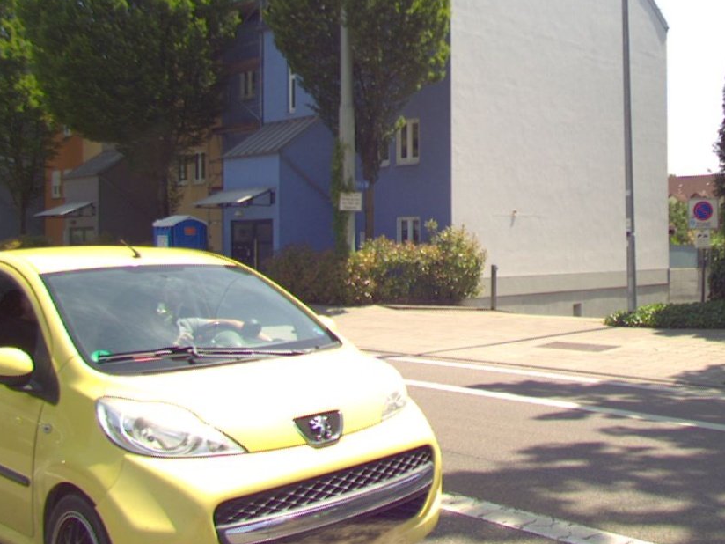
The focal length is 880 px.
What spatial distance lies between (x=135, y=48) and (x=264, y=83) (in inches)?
153

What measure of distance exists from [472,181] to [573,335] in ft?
33.4

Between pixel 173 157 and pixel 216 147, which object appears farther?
pixel 216 147

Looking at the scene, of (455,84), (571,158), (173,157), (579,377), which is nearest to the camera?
(579,377)

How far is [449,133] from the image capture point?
23469 millimetres

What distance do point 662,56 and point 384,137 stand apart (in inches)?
561

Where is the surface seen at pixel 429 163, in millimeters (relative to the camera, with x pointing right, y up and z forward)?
(1890, 2914, 24066)

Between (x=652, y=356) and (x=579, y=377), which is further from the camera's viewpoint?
(x=652, y=356)

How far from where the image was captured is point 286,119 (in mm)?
27199

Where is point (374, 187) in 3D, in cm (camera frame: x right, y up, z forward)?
(34, 213, 2273)

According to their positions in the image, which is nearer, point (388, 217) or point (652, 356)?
point (652, 356)

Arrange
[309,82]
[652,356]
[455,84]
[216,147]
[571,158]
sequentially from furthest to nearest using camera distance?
[216,147] → [571,158] → [455,84] → [309,82] → [652,356]

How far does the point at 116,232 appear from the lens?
3409 cm

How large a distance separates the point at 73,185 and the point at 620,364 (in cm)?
2834

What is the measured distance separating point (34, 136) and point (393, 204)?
18.4 m

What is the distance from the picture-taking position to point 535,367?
37.3 ft

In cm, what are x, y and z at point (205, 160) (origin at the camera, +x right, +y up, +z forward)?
(-562, 395, 3280)

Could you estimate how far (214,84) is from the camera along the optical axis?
2835 cm

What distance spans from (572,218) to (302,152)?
8663 millimetres

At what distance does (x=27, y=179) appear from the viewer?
125 ft

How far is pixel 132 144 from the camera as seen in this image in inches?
1169

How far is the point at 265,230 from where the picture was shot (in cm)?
2798

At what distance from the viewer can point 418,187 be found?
962 inches
